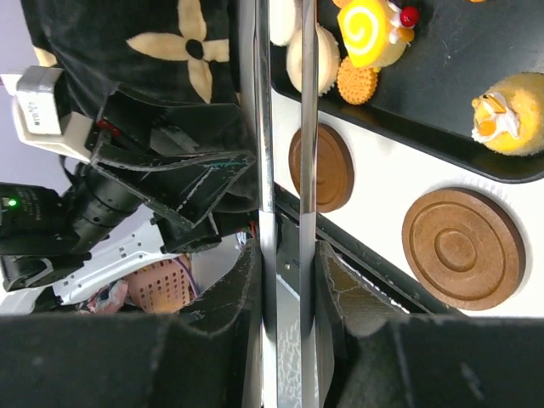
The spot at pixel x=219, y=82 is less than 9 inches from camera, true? nope
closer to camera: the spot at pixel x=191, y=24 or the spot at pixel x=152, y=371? the spot at pixel x=152, y=371
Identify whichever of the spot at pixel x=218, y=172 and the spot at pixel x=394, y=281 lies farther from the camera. the spot at pixel x=394, y=281
